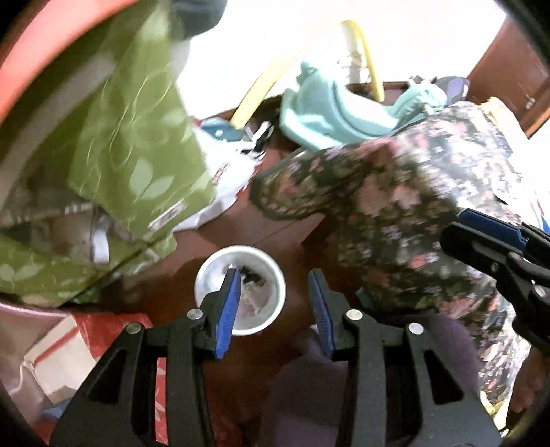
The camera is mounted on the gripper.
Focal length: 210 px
green leaf-print cloth position in the image = (138, 138)
dark floral fabric pixel = (395, 213)
the spot at pixel (265, 123) camera distance (metres) = 0.779
